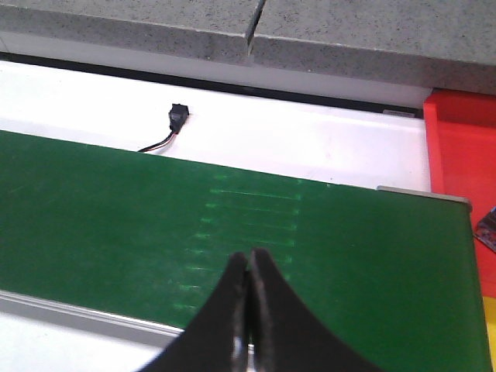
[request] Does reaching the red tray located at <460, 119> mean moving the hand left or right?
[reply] right
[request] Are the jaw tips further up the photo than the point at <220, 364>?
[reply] yes
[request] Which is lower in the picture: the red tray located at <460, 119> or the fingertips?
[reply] the fingertips
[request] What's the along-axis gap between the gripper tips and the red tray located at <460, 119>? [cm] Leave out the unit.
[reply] 36.8
